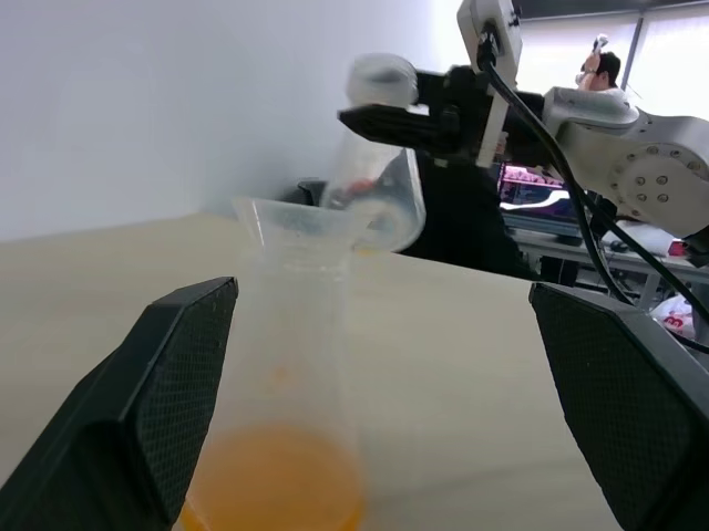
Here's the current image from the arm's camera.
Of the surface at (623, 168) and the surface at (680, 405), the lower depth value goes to the surface at (680, 405).
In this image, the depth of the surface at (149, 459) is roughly 6.0 centimetres.
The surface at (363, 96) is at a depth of 29.6 centimetres.
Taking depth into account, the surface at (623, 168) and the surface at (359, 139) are 18.3 centimetres apart.
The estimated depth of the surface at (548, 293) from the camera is 9.4 centimetres.
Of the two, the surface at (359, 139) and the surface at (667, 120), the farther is the surface at (359, 139).
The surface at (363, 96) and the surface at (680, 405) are 27.6 centimetres apart.
